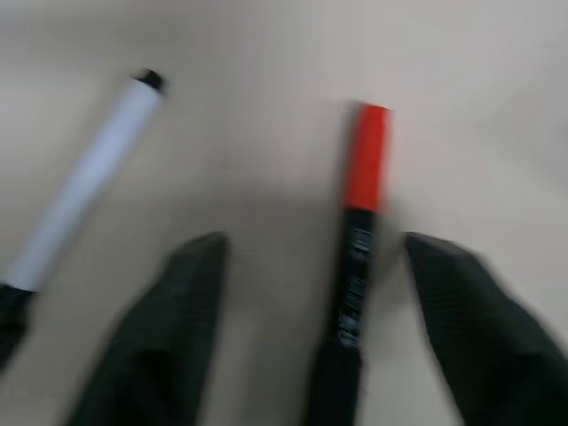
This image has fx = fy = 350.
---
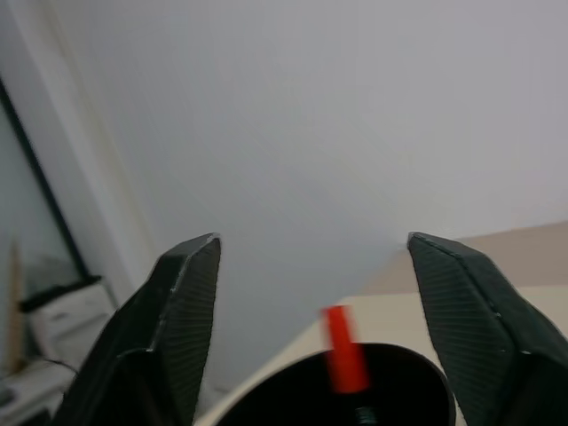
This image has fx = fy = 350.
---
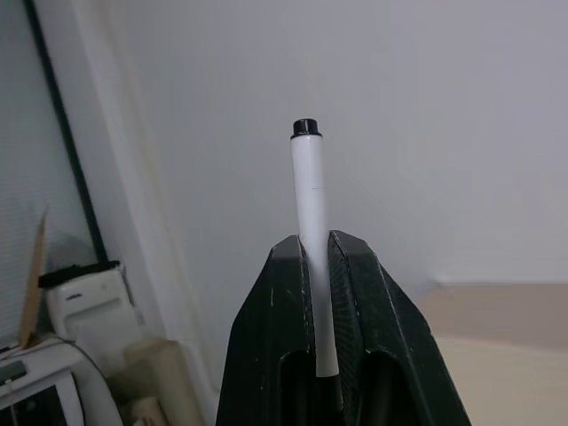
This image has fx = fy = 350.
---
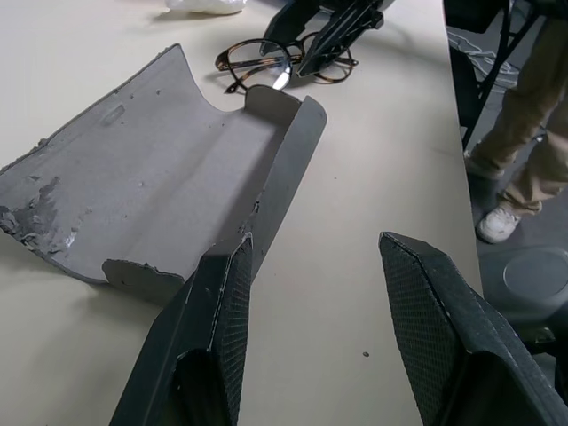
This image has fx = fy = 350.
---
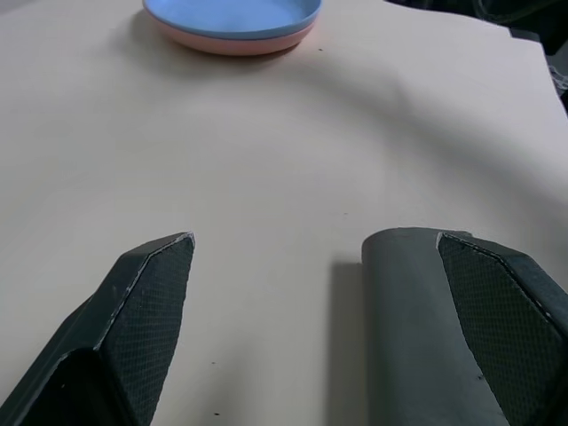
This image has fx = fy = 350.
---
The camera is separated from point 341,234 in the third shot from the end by 88 mm.
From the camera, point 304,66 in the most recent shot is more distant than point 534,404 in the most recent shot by 299 mm.
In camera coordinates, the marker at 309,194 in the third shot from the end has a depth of 95 mm.
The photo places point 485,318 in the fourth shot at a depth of 63 mm.
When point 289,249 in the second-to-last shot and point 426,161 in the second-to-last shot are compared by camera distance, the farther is point 426,161 in the second-to-last shot.
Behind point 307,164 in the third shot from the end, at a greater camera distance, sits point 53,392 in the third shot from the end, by 807 mm.
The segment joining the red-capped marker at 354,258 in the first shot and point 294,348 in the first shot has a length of 30 mm.
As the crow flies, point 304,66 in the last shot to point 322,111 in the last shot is 79 mm.
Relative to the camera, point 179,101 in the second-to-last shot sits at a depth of 236 mm.
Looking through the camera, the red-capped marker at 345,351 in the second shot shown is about 170 mm away.
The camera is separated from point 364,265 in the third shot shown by 74 mm.
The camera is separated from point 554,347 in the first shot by 62 mm.
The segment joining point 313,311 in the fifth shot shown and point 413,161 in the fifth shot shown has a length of 156 mm.
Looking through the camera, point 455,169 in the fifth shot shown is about 275 mm away.
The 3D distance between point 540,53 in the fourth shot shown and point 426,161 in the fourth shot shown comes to 957 mm.
